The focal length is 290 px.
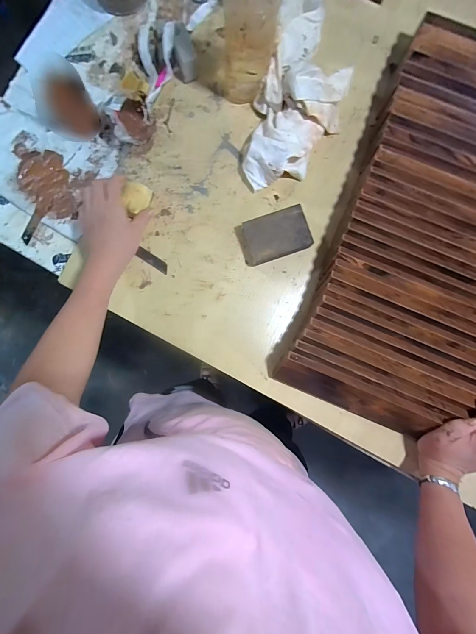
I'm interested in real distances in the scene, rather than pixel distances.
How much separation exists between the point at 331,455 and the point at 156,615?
1.65m

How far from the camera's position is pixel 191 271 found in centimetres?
48.5

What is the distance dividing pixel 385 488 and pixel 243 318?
142.6 cm

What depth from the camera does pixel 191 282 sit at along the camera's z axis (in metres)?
0.48

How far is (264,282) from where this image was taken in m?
0.49

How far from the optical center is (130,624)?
4.94 inches

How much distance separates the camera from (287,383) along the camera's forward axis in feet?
1.59

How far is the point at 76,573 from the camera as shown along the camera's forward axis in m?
0.13

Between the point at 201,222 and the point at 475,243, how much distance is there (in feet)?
1.36

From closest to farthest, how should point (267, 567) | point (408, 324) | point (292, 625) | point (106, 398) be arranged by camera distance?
point (292, 625) < point (267, 567) < point (408, 324) < point (106, 398)

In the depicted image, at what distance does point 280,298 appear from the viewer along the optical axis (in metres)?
0.49

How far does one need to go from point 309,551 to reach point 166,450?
13.9cm

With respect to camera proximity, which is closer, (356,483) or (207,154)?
(207,154)

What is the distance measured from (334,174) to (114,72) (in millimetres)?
431

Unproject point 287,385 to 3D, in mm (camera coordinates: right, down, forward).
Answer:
(77, 117, 484)

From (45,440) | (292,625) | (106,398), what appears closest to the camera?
(292,625)

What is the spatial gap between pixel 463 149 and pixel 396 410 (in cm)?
40.9

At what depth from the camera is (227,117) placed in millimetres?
513

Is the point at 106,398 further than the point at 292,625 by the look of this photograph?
Yes

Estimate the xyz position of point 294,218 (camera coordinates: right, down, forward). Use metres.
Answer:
(0.084, -0.154, 0.480)

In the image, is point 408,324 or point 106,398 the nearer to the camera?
point 408,324

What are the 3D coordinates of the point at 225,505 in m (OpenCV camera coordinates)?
(-0.012, 0.147, 0.213)

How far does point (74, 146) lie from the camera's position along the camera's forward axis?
492mm
